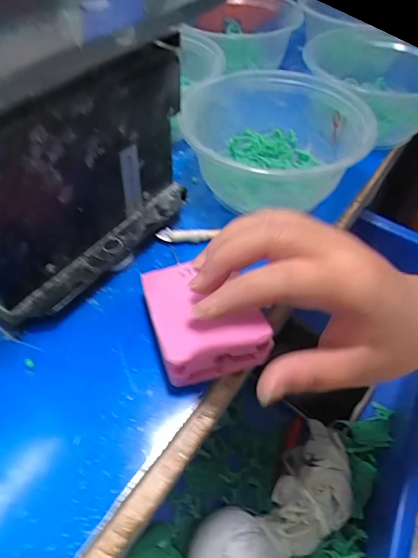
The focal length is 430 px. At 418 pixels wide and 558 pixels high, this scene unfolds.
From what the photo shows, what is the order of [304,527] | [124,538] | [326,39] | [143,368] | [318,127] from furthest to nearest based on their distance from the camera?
[326,39] > [318,127] > [304,527] > [143,368] > [124,538]

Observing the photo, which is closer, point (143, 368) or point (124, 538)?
point (124, 538)

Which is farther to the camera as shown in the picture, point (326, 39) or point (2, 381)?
point (326, 39)

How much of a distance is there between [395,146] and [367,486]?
0.943 ft

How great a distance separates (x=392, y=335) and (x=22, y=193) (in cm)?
18.7

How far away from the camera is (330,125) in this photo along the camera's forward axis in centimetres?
34.9

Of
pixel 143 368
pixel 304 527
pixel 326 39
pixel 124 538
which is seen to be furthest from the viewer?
pixel 326 39

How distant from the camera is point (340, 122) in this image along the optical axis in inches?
13.34

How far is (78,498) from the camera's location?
20.0 centimetres

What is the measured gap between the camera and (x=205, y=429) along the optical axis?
0.751 ft

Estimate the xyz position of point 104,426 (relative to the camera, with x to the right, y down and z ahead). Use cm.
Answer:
(-5.3, 7.5, 22.2)

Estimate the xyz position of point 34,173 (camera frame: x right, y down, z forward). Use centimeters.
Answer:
(-8.4, -5.0, 20.8)

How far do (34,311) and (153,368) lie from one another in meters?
0.077

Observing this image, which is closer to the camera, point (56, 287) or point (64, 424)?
point (64, 424)

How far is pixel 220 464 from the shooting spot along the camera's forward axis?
13.53 inches

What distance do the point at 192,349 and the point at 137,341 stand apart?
47 millimetres

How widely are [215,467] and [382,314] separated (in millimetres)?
207

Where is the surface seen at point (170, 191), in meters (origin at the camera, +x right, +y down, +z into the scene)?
(-0.028, -0.065, 0.322)

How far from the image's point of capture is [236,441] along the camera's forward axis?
0.359m

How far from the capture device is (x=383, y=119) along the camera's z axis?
38.2 cm

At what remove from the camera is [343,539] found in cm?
31.5

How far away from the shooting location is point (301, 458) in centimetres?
32.9

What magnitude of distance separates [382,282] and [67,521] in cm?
17.7
